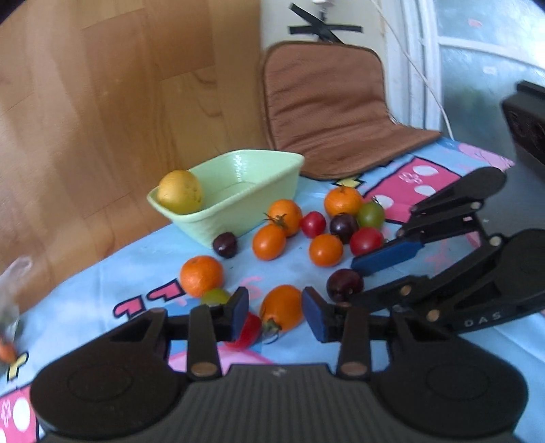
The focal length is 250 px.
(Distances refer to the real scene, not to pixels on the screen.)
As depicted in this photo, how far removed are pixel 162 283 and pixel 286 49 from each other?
1.334ft

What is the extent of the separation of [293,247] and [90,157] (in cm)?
29.4

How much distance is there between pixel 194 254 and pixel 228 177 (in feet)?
0.572

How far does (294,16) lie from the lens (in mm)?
337

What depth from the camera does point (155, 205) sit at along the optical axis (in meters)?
0.266

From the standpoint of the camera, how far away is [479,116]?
42.8cm

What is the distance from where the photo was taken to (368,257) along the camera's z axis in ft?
0.590

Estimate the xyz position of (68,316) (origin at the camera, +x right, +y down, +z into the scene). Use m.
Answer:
(-0.236, 0.092, 0.200)

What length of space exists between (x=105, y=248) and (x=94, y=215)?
52mm

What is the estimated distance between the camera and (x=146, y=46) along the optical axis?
22.7 centimetres

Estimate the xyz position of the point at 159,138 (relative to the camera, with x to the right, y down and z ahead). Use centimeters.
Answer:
(-17.3, -13.8, 31.7)

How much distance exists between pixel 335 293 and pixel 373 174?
23.0 centimetres

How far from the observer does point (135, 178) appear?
0.322 meters

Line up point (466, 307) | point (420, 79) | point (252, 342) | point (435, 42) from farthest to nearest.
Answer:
point (420, 79) → point (435, 42) → point (252, 342) → point (466, 307)

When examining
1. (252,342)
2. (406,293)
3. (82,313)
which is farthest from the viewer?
(82,313)

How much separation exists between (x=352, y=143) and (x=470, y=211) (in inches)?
13.56

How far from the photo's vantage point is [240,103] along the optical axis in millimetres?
368

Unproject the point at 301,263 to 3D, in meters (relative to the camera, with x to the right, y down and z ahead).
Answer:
(0.020, 0.025, 0.221)

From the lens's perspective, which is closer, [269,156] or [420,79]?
[269,156]

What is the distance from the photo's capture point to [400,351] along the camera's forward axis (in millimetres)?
68

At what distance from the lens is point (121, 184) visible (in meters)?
0.311

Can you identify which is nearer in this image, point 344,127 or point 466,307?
point 466,307
